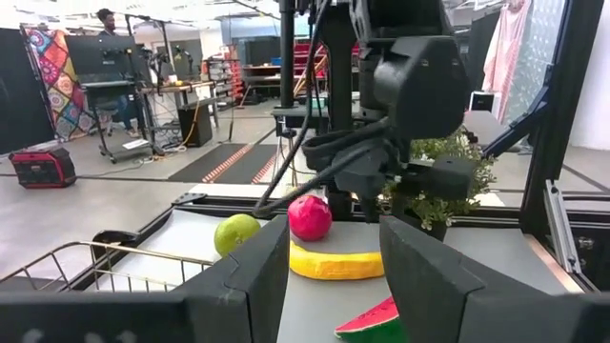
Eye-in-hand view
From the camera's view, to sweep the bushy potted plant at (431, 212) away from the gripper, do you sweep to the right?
yes
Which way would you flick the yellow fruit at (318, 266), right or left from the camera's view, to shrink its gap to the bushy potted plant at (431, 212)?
right
